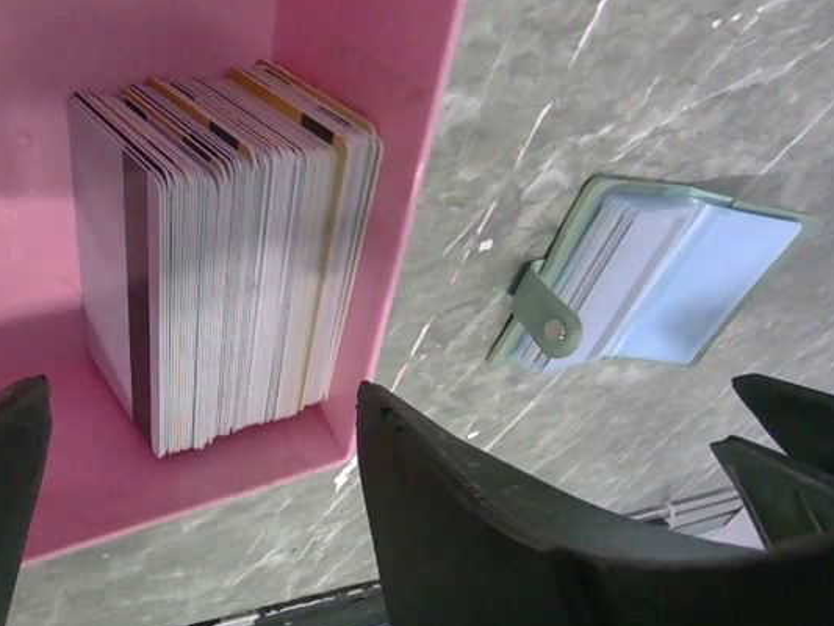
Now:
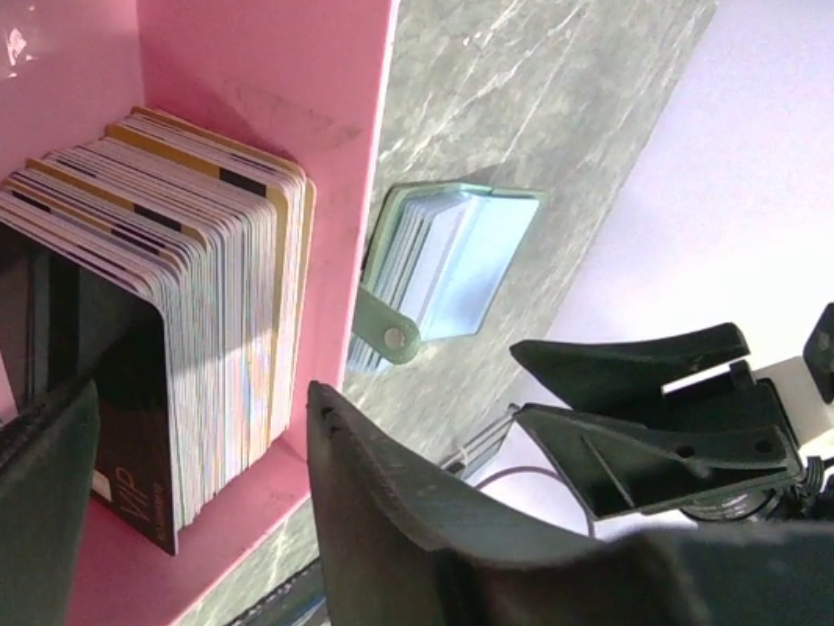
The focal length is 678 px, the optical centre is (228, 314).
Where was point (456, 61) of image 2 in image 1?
[699, 45]
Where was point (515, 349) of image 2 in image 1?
[737, 383]
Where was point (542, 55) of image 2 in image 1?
out of view
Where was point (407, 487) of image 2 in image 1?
on the gripper
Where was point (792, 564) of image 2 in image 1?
on the gripper
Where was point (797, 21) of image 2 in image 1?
out of view
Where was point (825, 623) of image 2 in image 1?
on the gripper
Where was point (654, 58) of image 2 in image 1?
out of view
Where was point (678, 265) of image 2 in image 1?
out of view
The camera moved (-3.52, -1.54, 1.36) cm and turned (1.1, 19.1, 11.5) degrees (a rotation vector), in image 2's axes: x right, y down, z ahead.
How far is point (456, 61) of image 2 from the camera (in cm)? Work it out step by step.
Same point in image 1: (699, 45)
Lens distortion: small
With the camera's turn undone = (699, 45) rotated by (-1.1, -19.1, -11.5) degrees = (368, 40)
Shift in x = 368 − 456 = -88 px
Pixels from centre = 368 − 228 = 140 px
Depth = (focal length × move right − pixels from centre × move ahead) / shift = (678 × (-3.52) − 140 × 1.36) / (-88) = (-2386.56 − 190.4) / (-88) = -2576.96 / (-88) = 29.3 cm
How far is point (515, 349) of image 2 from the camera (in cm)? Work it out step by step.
Same point in image 1: (737, 383)
Lens distortion: small
With the camera's turn undone = (737, 383) rotated by (-1.1, -19.1, -11.5) degrees = (451, 318)
Shift in x = 451 − 515 = -64 px
Pixels from centre = 451 − 228 = 223 px
Depth = (focal length × move right − pixels from centre × move ahead) / shift = (678 × (-3.52) − 223 × 1.36) / (-64) = (-2386.56 − 303.28) / (-64) = -2689.84 / (-64) = 42.0 cm
